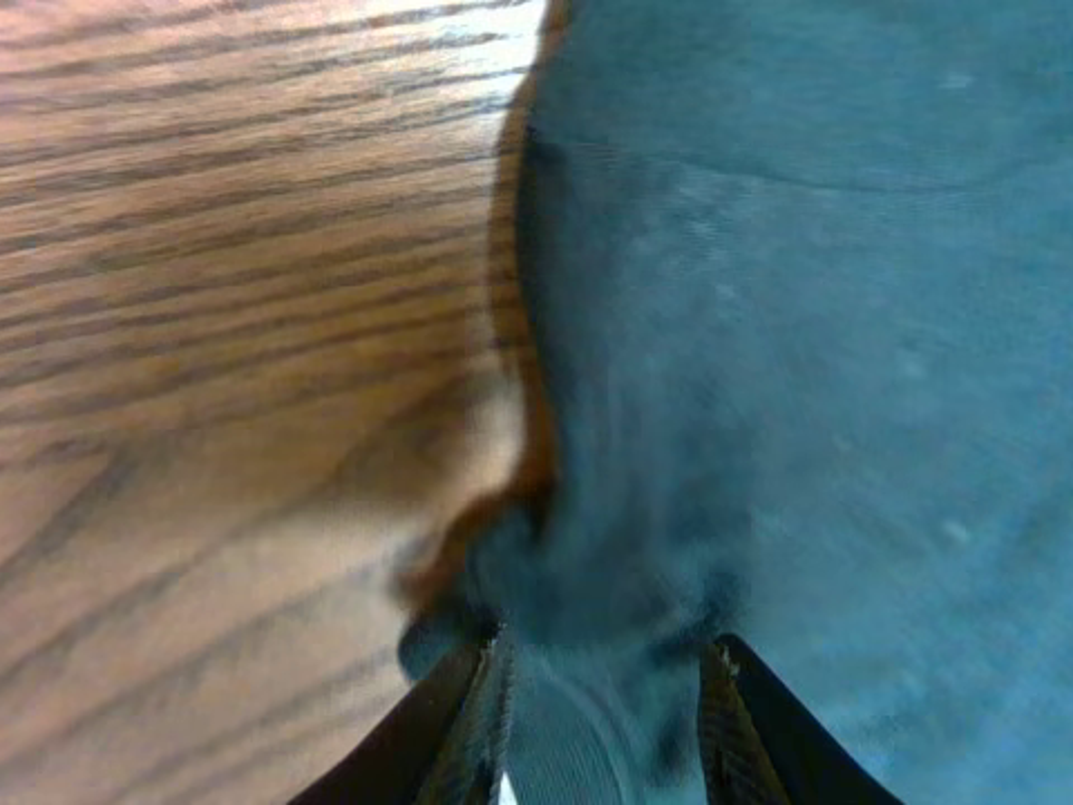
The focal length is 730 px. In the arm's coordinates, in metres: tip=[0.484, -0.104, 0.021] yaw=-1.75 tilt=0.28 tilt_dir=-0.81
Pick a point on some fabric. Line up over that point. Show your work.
Fabric: at (924, 224)
Going straight down, the gripper lands at: (578, 573)
Gap right in the picture ~ 0.057 m
Gap up in the picture ~ 0.056 m
Picture right, in the arm's axes = (cos(yaw), sin(yaw)) = (cos(-1.75), sin(-1.75)) = (-0.178, -0.984)
Picture up, in the arm's axes = (-sin(yaw), cos(yaw)) = (0.984, -0.178)
Move = gap right * picture right + gap up * picture up = 0.057 * (-0.178, -0.984) + 0.056 * (0.984, -0.178) = (0.045, -0.066) m
Goal = tip + move = (0.484, -0.104) + (0.045, -0.066) = (0.529, -0.170) m
Distance to move = sqrt(0.045**2 + (-0.066)**2) = 0.080 m
Already lined up (within 0.02 m)? 0.080 >= 0.02, so no
